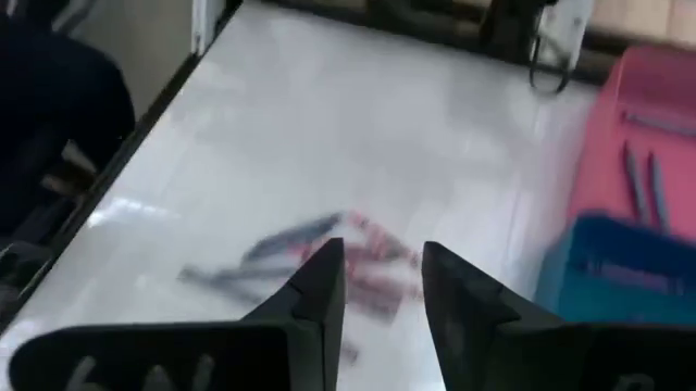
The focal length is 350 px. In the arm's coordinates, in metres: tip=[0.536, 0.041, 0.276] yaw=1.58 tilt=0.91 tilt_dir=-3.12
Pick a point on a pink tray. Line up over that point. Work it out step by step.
Pink tray: pixel (648, 90)
Spot straight below the gripper: (368, 357)
Offset right in the picture: about 0.299 m
Offset up in the picture: about 0.246 m
Picture right, in the arm's axes = (cos(yaw), sin(yaw)) = (cos(1.58), sin(1.58)) = (-0.009, 1.000)
Picture up, in the arm's axes = (-sin(yaw), cos(yaw)) = (-1.000, -0.009)
Move = offset right * picture right + offset up * picture up = 0.299 * (-0.009, 1.000) + 0.246 * (-1.000, -0.009) = (-0.249, 0.297) m
Target = tip + move = (0.536, 0.041) + (-0.249, 0.297) = (0.287, 0.338) m
Length of the move = sqrt((-0.249)^2 + 0.297^2) = 0.388 m
Already lined up (within 0.02 m)? 0.388 >= 0.02, so no
